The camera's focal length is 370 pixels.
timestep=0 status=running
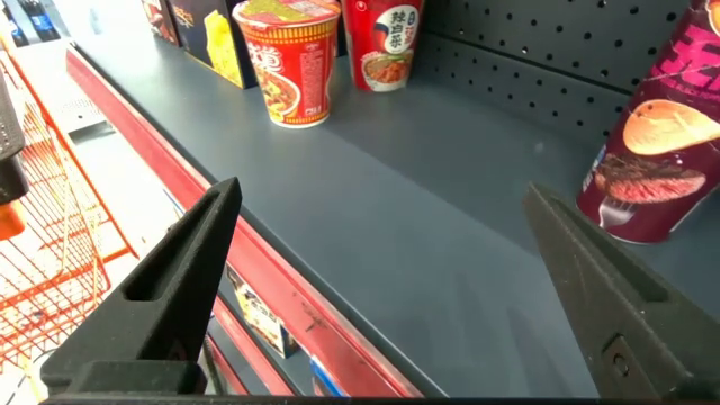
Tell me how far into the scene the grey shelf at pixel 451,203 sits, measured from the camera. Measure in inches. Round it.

12 inches

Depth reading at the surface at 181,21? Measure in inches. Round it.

19 inches

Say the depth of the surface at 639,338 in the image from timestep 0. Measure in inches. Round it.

3 inches

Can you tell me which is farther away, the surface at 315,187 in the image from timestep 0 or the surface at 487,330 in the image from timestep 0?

The surface at 315,187 in the image from timestep 0

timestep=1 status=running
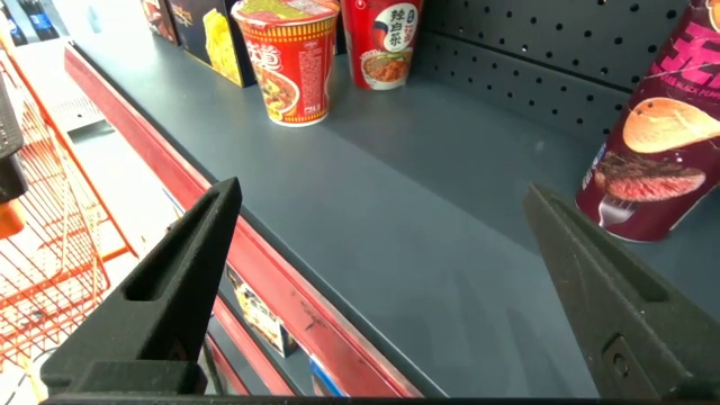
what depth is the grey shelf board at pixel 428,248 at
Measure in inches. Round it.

11 inches

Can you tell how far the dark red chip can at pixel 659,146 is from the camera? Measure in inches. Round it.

10 inches

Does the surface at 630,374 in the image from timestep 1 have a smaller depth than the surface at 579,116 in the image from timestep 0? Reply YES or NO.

YES

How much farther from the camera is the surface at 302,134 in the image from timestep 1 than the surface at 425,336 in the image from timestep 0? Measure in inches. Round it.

6 inches

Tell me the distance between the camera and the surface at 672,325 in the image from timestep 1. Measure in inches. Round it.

3 inches

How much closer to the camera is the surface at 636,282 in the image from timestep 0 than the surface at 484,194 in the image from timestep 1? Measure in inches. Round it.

9 inches

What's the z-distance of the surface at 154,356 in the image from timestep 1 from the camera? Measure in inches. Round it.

3 inches

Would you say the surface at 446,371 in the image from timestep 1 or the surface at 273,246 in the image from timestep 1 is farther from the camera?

The surface at 273,246 in the image from timestep 1

